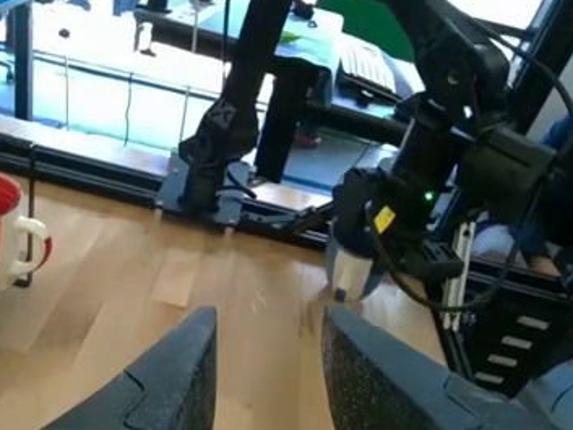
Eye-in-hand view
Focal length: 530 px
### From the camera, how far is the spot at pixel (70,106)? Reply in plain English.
The depth is 258.7 centimeters.

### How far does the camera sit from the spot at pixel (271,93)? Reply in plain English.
120.3 centimeters, roughly.

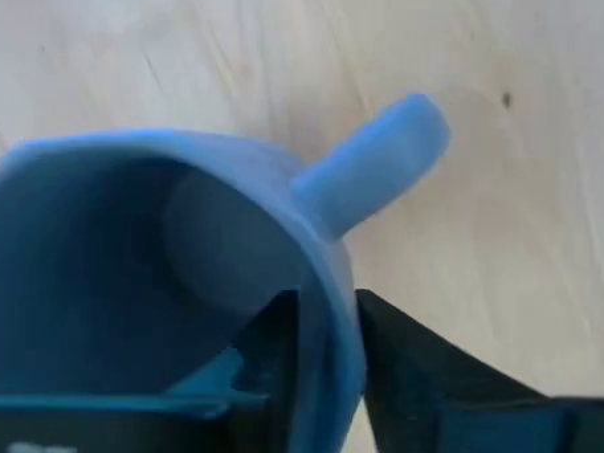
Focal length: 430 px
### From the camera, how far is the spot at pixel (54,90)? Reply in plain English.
The depth is 16.9 centimeters.

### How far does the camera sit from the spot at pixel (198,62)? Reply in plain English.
16.1 centimeters, roughly.

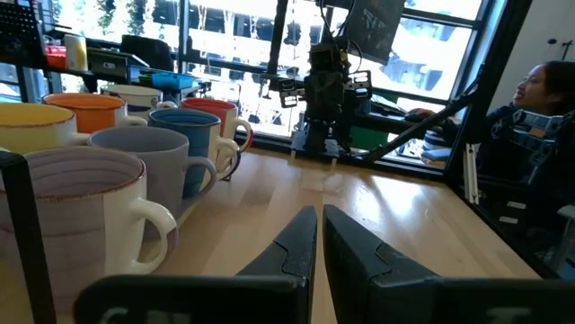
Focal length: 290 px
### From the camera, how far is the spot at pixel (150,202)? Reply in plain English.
The depth is 19.9 centimeters.

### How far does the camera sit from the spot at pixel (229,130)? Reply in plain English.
45.0 centimeters, roughly.

